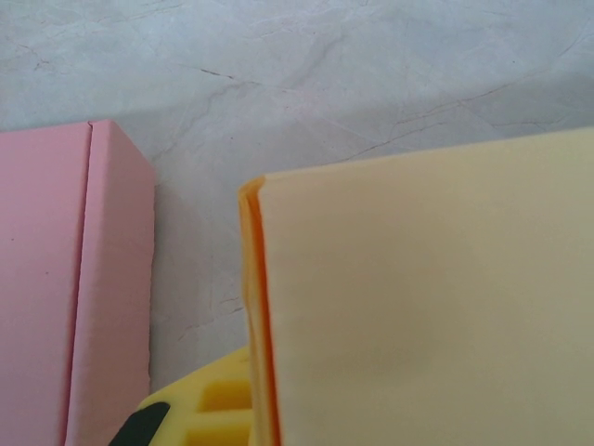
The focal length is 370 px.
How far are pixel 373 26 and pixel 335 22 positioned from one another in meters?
0.019

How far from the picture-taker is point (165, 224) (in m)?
0.154

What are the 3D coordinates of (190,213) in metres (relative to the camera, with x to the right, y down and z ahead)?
(-0.043, -0.005, 0.155)

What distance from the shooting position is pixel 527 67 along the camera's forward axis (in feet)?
0.534

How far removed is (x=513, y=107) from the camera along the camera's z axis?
157 mm

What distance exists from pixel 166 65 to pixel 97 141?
3.39 inches

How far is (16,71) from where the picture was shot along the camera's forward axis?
191 millimetres

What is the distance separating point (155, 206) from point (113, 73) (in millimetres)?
81

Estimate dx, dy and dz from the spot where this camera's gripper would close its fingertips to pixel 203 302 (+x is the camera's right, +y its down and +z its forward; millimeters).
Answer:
(-35, -5, 49)

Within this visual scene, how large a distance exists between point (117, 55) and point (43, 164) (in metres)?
0.102

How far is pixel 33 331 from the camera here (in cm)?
9.9

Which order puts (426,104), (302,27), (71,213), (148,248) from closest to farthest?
(71,213)
(148,248)
(426,104)
(302,27)

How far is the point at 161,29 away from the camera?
0.191 meters

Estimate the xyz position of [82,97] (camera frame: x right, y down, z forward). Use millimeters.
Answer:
(-105, -64, 181)

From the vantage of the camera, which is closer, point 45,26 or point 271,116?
point 271,116

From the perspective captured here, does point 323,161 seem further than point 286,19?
No

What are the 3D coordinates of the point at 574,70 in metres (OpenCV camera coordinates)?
(0.125, -0.068, 0.160)

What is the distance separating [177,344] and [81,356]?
0.044 meters

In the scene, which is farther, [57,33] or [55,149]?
[57,33]

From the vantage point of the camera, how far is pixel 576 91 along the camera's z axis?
0.513 ft

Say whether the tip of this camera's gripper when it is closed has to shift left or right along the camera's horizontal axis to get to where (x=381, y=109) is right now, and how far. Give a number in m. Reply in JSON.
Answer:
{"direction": "right", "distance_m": 0.040}

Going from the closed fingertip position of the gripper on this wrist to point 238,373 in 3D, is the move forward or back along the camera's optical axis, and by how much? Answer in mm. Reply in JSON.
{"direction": "back", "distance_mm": 22}

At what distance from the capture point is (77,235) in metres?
0.107

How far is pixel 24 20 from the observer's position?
20.3cm

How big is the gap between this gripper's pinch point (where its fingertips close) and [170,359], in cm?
6.5

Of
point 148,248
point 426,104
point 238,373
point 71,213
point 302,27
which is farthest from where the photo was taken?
point 302,27
